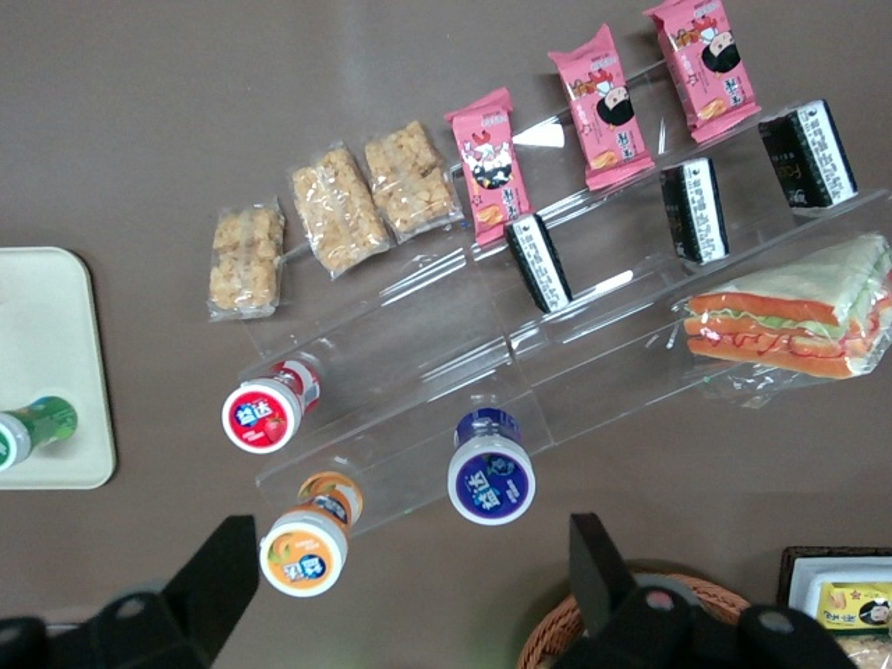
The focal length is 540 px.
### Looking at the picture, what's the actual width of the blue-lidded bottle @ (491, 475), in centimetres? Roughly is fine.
5

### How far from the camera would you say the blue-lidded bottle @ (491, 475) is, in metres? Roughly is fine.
0.33

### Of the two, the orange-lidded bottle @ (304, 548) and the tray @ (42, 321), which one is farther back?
tray

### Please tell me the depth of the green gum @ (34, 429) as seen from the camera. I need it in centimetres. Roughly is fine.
53

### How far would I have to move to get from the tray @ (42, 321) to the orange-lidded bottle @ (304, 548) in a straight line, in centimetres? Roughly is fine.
44

